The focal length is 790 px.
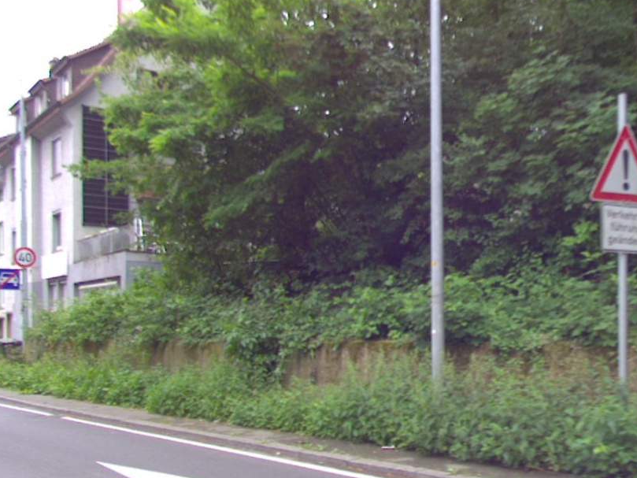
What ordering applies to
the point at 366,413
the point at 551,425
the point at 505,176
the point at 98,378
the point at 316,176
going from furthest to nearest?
the point at 98,378, the point at 316,176, the point at 505,176, the point at 366,413, the point at 551,425

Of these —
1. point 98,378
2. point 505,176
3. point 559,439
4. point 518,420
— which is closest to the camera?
point 559,439

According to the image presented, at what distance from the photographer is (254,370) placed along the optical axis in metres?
13.0

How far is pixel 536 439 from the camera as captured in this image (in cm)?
724

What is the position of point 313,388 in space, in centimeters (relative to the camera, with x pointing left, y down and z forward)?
(7, 222, 1200)

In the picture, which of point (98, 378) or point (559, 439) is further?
point (98, 378)

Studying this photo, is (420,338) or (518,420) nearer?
(518,420)

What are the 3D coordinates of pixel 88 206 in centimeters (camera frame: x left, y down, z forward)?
(873, -111, 3260)

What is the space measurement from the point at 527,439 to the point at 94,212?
27.5 metres

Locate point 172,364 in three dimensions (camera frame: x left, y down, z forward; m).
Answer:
(2.85, 2.43, 16.07)

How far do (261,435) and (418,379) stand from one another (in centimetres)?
302

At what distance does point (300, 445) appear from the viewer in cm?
987

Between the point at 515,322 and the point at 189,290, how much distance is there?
34.8ft

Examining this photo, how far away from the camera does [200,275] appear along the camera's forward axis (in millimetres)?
20819

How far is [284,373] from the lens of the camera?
12.7 m

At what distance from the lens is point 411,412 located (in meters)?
9.02

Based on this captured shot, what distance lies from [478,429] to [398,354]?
2.65m

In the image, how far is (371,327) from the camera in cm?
1136

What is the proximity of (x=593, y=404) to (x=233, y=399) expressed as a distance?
6.20 meters

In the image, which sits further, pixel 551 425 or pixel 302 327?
pixel 302 327

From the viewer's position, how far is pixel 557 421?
753cm

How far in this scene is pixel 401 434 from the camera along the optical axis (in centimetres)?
893

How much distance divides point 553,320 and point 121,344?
35.9 ft
